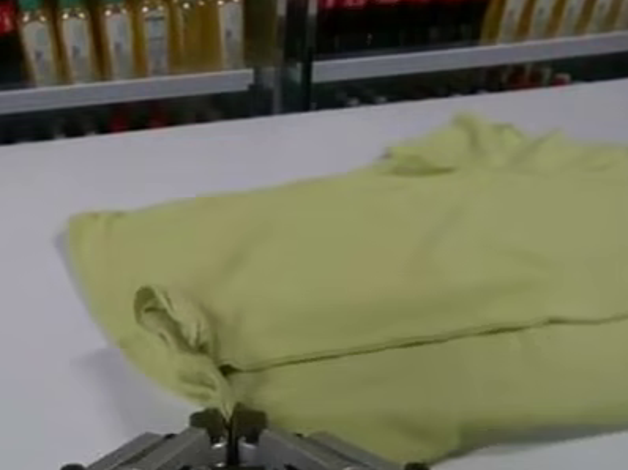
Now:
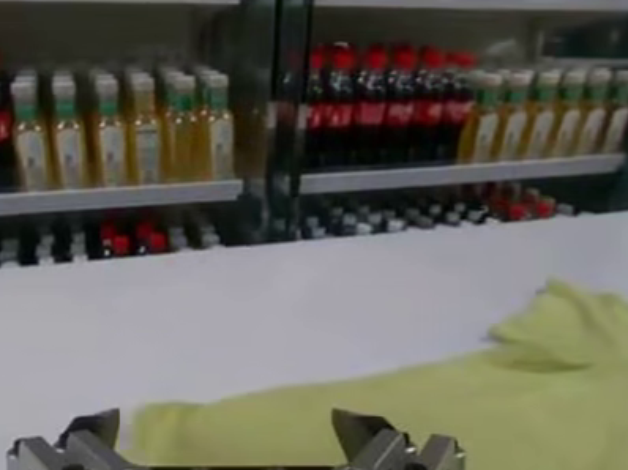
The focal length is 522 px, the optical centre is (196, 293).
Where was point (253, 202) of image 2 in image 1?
[264, 93]
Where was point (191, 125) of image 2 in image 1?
[199, 10]
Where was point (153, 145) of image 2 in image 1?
[161, 34]
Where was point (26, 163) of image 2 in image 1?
[33, 57]
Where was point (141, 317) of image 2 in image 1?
[144, 179]
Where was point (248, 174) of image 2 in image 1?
[259, 63]
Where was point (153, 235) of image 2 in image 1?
hidden
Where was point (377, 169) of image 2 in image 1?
[394, 53]
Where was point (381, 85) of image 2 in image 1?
out of view
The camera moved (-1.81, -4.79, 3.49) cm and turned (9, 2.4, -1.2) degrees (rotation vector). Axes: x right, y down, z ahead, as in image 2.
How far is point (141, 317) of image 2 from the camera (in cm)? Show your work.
In image 1: (144, 179)
Lens distortion: small
Without the rotation = (144, 179) rotated by (-9, -2.4, 1.2) degrees = (125, 261)
Shift in y = 261 - 317 = -56 px
Pixels from centre = 261 - 293 = -32 px
Depth = (focal length * move down - pixels from centre * move ahead) / shift = (522 * (-4.79) - (-32) * 3.49) / (-56) = (-2500.38 - (-111.68)) / (-56) = -2388.7 / (-56) = 42.7 cm
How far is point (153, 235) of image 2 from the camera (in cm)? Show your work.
In image 1: hidden, so can't triangulate
Depth by eye: about 108.4 cm
